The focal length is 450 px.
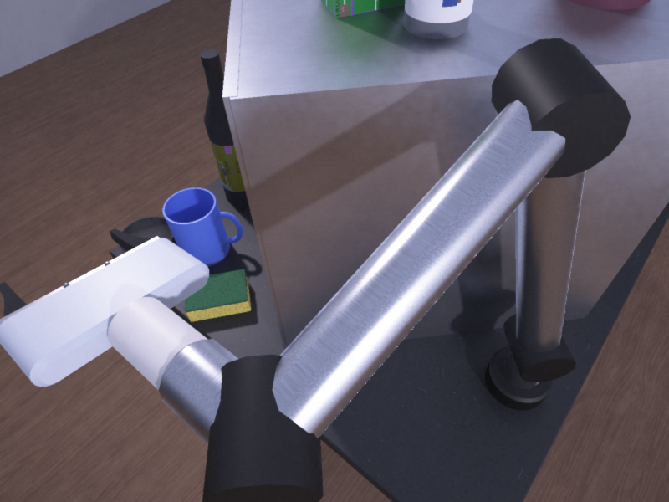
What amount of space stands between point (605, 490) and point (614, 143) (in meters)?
1.35

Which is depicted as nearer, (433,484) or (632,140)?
(632,140)

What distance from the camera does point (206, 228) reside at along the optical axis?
766 millimetres

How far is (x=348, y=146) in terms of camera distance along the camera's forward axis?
425mm

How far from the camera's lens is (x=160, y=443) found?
1.40 metres

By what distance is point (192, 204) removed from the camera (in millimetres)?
825

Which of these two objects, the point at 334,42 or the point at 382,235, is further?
the point at 382,235

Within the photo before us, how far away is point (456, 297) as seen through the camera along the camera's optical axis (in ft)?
2.11

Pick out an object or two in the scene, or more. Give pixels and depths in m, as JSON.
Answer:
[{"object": "sponge", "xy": [220, 296], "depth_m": 0.741}, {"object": "mug", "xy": [201, 232], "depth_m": 0.766}]

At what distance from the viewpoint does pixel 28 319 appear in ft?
1.05

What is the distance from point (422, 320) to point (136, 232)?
56.9 cm

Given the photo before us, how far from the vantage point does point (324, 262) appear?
0.55 meters

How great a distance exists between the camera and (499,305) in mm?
674

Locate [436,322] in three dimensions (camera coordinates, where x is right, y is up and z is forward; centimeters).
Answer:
(15.6, -10.9, 69.0)

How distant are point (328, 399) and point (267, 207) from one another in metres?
0.26

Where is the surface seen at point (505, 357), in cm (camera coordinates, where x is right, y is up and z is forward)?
(24.7, -15.4, 65.4)

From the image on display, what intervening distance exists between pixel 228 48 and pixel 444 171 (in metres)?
0.24

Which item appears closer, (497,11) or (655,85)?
(655,85)
